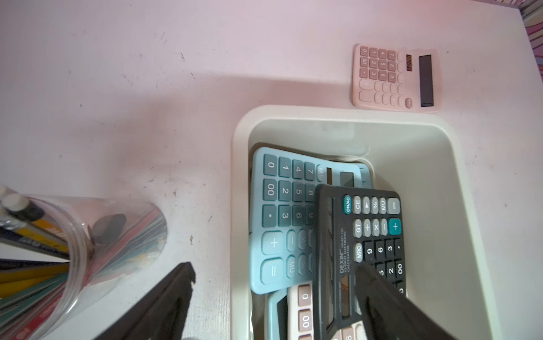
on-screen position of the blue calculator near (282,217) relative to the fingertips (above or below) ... above
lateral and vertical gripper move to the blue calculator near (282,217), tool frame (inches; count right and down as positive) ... [0.4, 1.2]
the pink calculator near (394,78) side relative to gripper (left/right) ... right
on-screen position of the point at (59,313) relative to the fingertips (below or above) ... below
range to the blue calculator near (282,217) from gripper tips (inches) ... 3.1
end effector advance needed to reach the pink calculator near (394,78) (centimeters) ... 30.5
